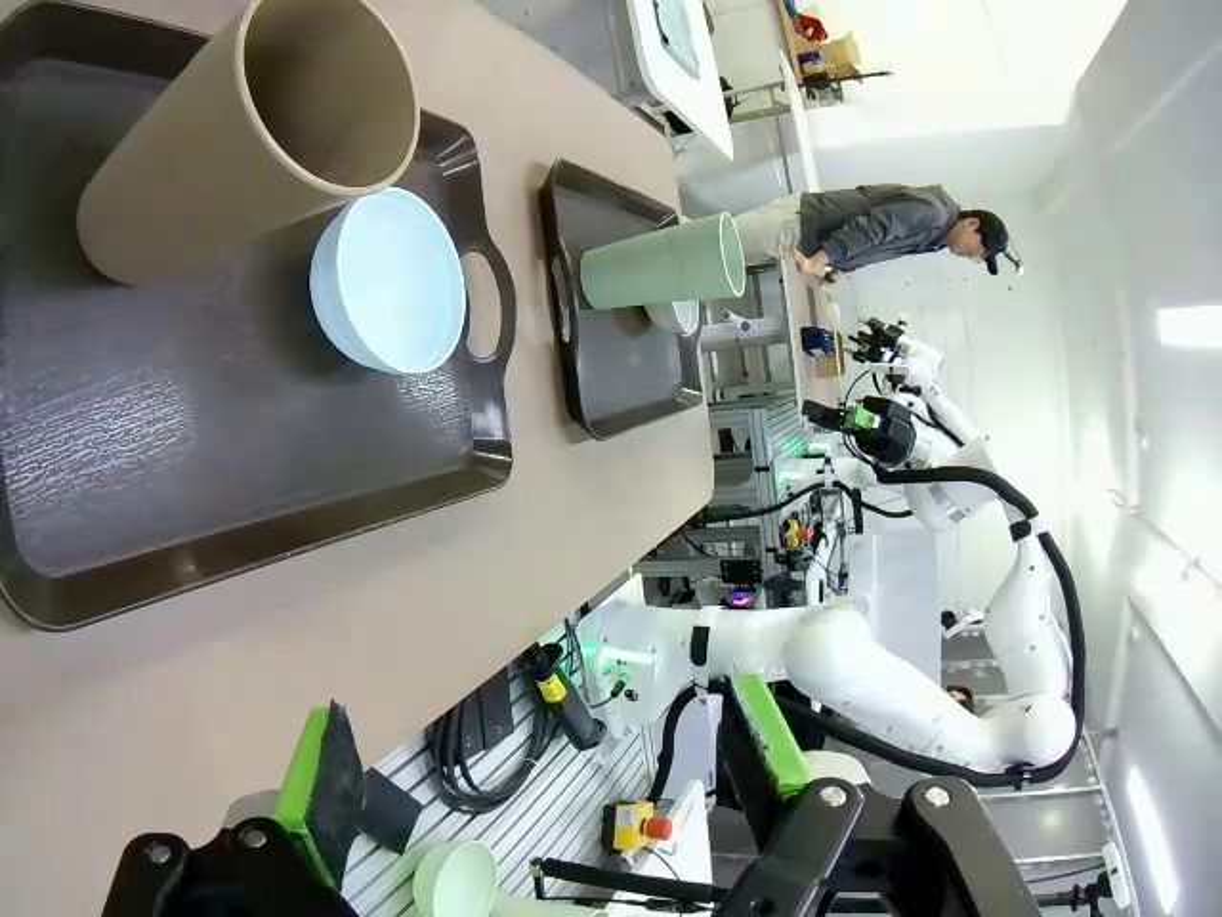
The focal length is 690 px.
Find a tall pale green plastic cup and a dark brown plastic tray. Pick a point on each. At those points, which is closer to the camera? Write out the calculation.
Tall pale green plastic cup: pixel (694, 258), depth ≈ 64.4 cm
Dark brown plastic tray: pixel (193, 440), depth ≈ 31.4 cm
Comparison: 31.4 < 64.4
Answer: dark brown plastic tray
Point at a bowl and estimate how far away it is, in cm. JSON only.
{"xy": [388, 287], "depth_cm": 38.2}
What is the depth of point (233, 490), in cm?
33.7
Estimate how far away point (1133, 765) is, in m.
2.54
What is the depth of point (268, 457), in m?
0.36
